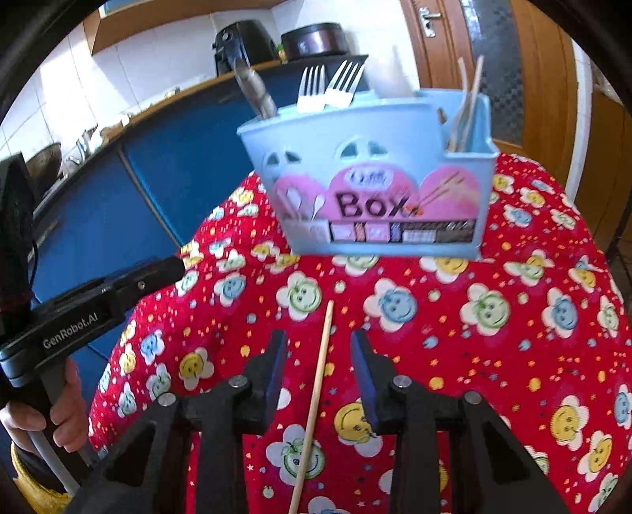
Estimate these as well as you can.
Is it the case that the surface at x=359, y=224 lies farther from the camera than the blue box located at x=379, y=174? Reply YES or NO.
YES.
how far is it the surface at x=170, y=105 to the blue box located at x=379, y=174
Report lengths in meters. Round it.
0.57 meters.
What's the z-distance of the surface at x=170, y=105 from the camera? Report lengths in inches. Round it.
15 inches.
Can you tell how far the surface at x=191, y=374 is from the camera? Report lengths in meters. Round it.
0.18 meters.
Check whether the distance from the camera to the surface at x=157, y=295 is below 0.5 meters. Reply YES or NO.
YES.
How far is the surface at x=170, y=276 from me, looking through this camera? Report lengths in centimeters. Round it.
14 centimeters.
